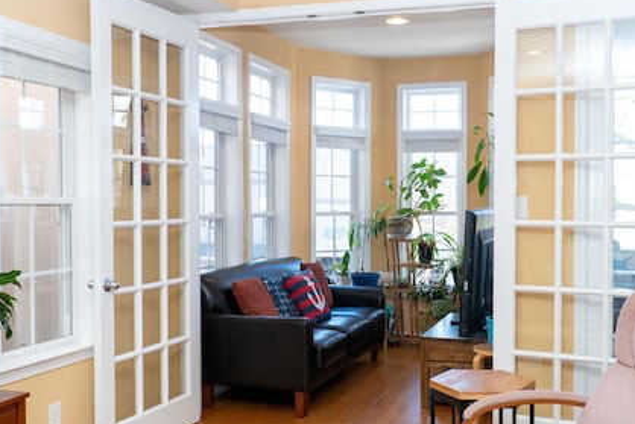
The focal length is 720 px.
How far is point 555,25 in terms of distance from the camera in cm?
355

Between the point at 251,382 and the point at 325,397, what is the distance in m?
0.62

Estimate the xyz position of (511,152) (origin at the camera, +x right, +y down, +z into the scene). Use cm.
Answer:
(99, -30, 363)

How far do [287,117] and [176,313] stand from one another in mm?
2890

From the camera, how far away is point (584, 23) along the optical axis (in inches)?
138

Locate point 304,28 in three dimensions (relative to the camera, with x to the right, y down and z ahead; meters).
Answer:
(-0.10, -1.49, 5.86)

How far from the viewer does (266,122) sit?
6.16m

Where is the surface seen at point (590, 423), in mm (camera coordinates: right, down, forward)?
(999, 774, 2590)

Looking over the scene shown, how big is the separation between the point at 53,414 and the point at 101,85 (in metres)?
1.57

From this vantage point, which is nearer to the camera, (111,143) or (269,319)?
(111,143)

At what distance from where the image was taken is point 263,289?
4.89 m

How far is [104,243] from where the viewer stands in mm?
3547

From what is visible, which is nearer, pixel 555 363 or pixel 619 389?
pixel 619 389

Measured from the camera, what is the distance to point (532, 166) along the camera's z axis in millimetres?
3662

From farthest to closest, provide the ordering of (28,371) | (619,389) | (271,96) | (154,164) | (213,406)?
(271,96) → (213,406) → (154,164) → (28,371) → (619,389)

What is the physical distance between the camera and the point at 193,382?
14.1ft

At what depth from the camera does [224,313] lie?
15.4 feet

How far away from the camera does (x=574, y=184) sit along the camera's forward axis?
141 inches

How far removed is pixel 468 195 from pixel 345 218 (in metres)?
1.23

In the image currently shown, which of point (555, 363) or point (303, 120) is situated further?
point (303, 120)

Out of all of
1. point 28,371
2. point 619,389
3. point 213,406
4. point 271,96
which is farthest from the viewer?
point 271,96

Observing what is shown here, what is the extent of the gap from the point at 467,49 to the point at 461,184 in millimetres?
1294

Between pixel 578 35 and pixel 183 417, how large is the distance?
2.99 meters
